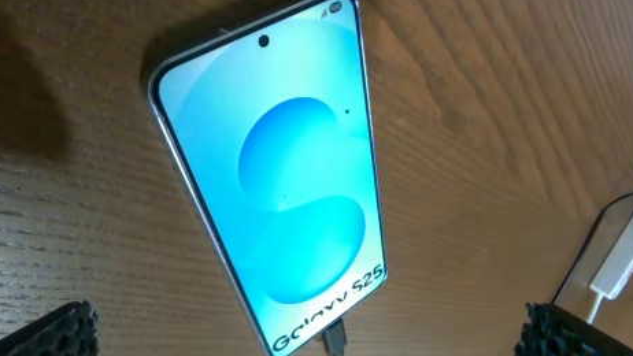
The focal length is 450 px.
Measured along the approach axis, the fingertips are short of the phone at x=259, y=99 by 5.8 centimeters.
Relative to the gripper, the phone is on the left.
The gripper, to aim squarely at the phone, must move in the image up.
